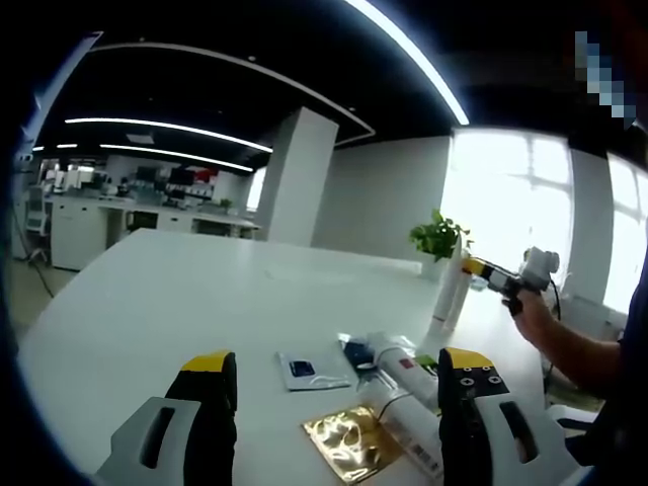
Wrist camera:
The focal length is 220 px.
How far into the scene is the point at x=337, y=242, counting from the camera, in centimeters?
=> It's 355.7 centimeters away.
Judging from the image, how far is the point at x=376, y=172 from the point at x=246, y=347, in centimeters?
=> About 334.9 centimeters apart.
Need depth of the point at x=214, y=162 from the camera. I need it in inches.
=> Depth: 167.4 inches.
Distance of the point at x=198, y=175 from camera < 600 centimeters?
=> Yes.
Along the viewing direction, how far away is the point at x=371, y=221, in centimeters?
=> 315.5 centimeters, roughly.
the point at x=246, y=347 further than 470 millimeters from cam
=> No.
